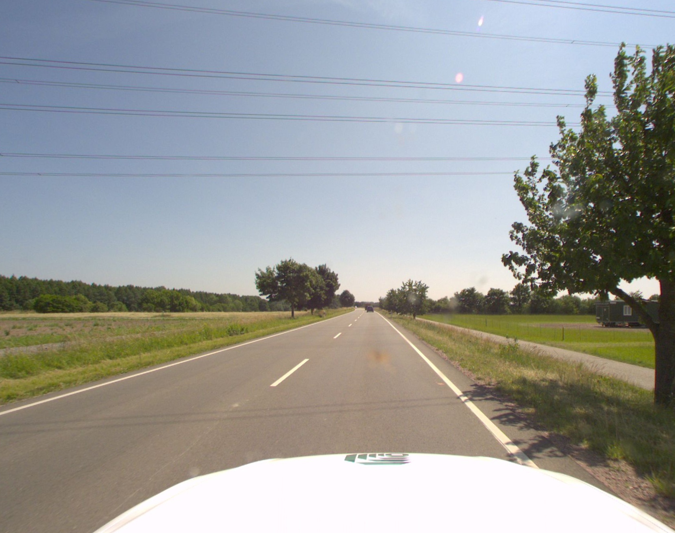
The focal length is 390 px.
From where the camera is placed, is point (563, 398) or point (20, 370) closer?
point (563, 398)

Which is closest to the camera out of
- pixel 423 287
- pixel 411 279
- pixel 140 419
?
pixel 140 419

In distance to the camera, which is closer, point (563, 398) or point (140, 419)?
point (140, 419)

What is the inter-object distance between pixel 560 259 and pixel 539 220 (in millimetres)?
1276

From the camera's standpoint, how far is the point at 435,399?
6.01 meters

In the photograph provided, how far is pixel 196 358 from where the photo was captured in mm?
12216

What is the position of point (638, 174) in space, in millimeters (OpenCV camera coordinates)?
(4443, -1332, 5574)

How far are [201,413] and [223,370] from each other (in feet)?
13.9

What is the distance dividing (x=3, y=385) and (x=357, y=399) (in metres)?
7.45

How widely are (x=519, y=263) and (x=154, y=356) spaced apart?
444 inches

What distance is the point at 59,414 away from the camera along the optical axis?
602 centimetres

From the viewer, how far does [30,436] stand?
495 cm

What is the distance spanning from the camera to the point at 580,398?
5890 millimetres

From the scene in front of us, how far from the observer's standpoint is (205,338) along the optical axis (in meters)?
19.3

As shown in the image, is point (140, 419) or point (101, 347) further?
point (101, 347)

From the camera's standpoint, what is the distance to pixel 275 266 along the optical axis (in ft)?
148

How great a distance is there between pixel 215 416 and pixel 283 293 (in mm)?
38526

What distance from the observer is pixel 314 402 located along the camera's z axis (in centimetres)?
620

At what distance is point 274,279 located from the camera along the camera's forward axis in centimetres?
4406

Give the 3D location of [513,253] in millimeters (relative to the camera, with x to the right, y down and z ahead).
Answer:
(3597, -248, 7747)

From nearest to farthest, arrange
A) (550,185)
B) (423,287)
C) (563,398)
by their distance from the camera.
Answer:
(563,398), (550,185), (423,287)

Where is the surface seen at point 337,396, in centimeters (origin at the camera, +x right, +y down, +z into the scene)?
(3, 217, 647)

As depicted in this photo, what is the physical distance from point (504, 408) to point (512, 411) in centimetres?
19
